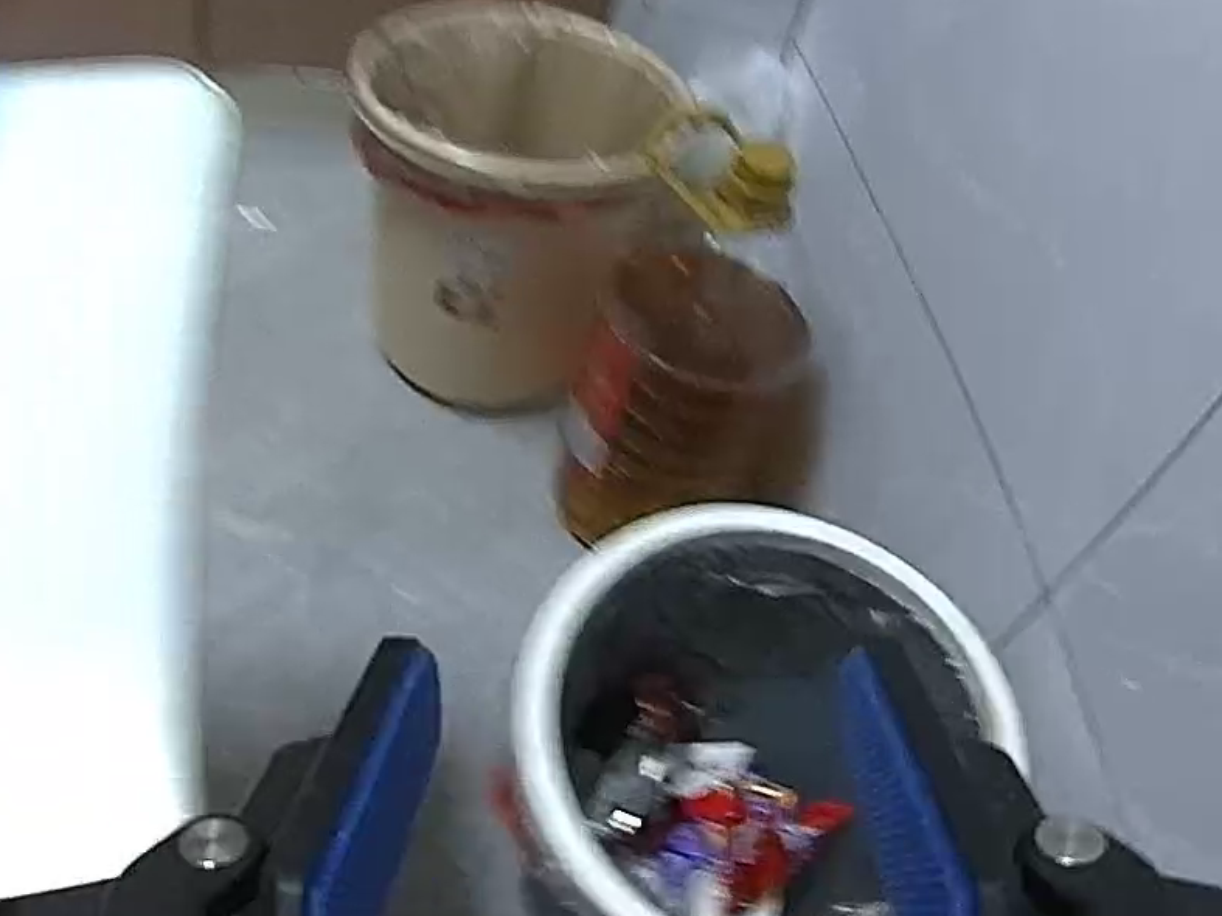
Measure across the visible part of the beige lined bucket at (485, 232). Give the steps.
Real size ≈ 37.4 cm
Opposite edges: (519, 0), (519, 415)
Size in the image = 415 - 0 = 415 px
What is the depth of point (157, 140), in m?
0.281
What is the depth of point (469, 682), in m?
0.673
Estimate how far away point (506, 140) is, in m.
0.854
